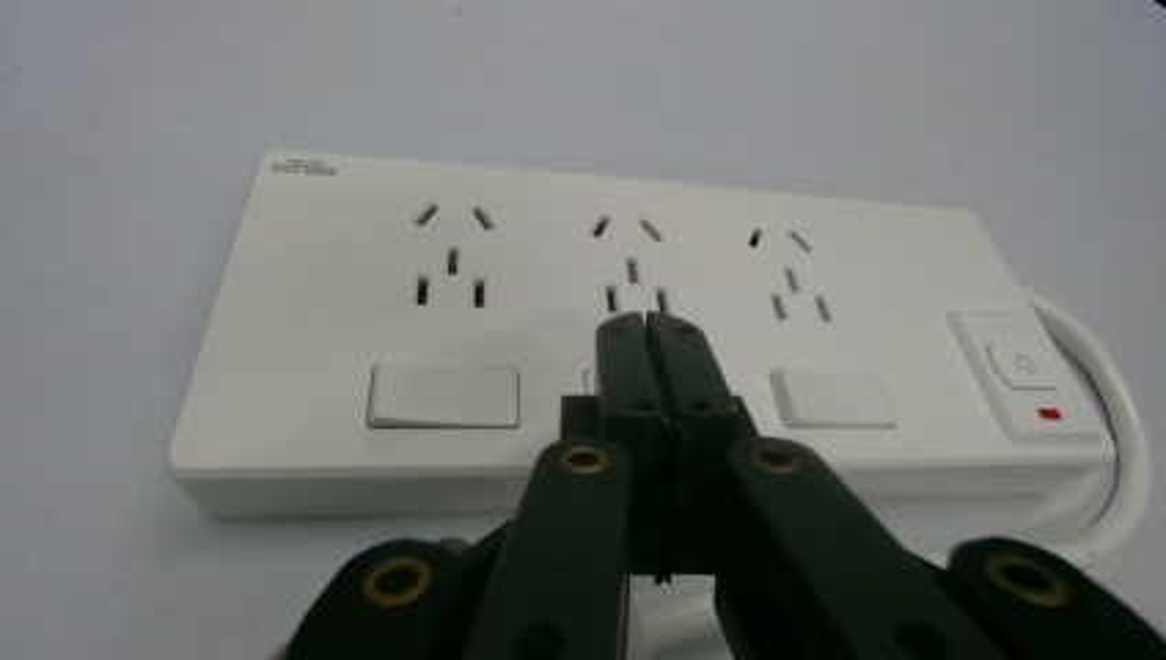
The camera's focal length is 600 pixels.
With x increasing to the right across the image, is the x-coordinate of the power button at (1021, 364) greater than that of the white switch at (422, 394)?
Yes.
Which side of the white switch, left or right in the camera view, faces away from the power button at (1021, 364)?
Left.
